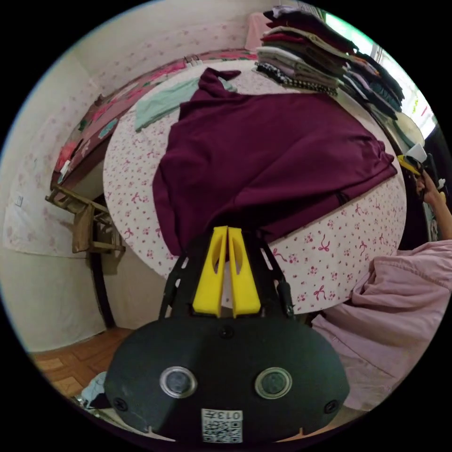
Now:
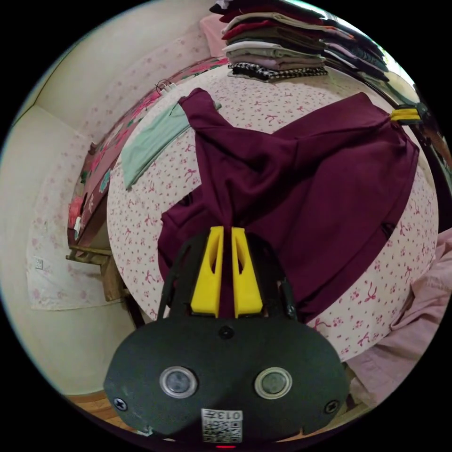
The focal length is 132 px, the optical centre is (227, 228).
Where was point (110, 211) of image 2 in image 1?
[111, 147]
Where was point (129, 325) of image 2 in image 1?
[89, 284]
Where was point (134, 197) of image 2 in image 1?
[141, 137]
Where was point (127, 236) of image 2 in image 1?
[124, 165]
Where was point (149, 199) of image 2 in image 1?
[156, 139]
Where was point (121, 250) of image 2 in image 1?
[114, 178]
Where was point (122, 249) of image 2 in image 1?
[115, 177]
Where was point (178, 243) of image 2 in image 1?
[176, 165]
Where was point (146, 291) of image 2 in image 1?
[128, 211]
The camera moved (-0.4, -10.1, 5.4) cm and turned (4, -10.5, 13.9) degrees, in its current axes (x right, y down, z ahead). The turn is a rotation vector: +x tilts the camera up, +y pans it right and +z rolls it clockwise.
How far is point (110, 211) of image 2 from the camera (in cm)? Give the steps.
In image 1: (111, 147)
Lens distortion: too large to triangulate
Depth ≈ 33.3 cm
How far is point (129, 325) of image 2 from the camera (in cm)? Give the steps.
In image 1: (89, 284)
Lens distortion: too large to triangulate
Depth ≈ 103.1 cm
